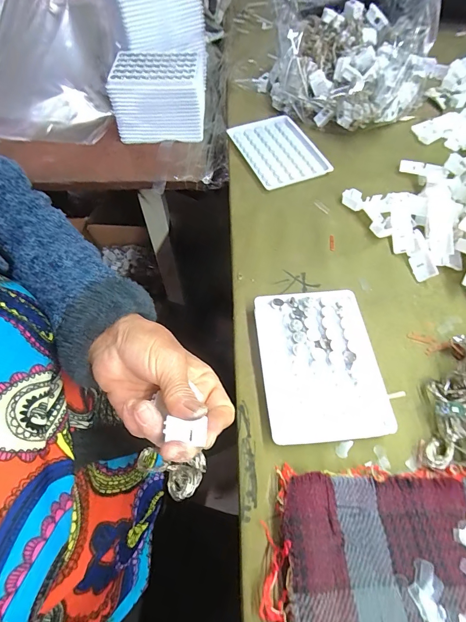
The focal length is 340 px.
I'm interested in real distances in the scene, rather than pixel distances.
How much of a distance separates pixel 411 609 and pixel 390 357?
0.565 ft

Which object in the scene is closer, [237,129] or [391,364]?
[391,364]

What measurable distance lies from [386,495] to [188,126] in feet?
1.735

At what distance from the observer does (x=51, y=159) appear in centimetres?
52.2

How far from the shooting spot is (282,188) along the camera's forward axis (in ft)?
1.343

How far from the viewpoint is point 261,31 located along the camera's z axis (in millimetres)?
642

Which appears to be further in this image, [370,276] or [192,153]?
[192,153]

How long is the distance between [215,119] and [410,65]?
27.3 centimetres

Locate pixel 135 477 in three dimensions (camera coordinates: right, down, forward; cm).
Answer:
(-10.0, 17.1, 34.6)

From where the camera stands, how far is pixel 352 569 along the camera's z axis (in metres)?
0.210

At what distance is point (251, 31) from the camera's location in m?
0.653

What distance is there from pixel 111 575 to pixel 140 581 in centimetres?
4.7

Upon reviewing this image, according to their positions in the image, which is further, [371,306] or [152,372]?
[371,306]

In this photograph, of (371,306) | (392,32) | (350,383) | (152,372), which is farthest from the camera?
(392,32)

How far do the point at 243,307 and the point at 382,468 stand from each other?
0.176m

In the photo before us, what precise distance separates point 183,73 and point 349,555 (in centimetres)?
56.8

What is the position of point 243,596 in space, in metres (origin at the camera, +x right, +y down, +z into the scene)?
(0.007, 0.184, 0.217)

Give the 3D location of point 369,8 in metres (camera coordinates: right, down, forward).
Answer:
(0.177, -0.391, 0.440)

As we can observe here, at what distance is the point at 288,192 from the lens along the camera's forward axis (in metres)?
0.407

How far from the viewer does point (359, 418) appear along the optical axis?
0.870 feet

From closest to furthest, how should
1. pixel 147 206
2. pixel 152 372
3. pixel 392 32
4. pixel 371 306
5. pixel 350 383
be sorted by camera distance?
1. pixel 152 372
2. pixel 350 383
3. pixel 371 306
4. pixel 392 32
5. pixel 147 206

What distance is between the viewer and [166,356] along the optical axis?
241 mm

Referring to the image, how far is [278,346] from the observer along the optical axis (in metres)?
0.298
